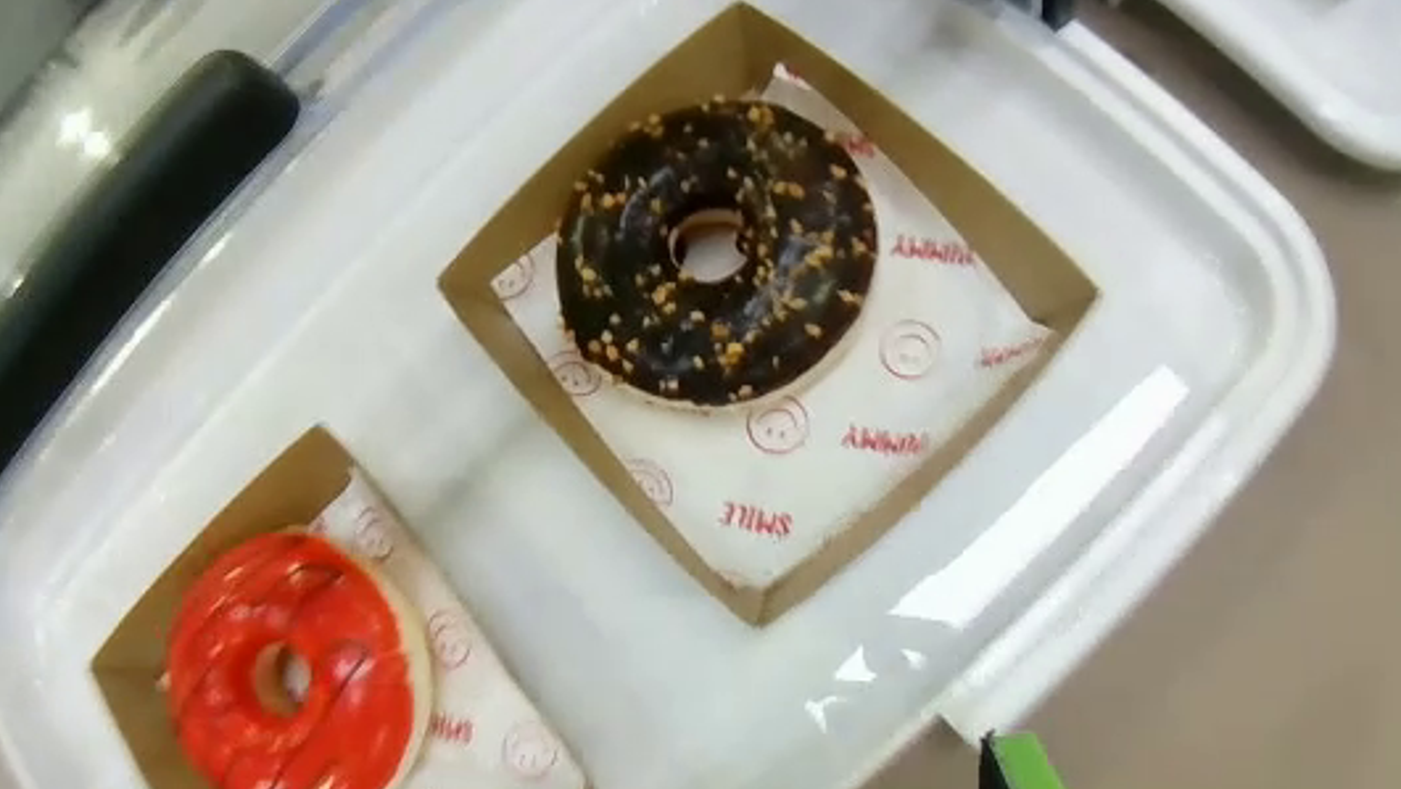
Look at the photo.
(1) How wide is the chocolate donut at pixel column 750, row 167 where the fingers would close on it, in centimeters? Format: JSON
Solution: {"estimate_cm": 9.1}
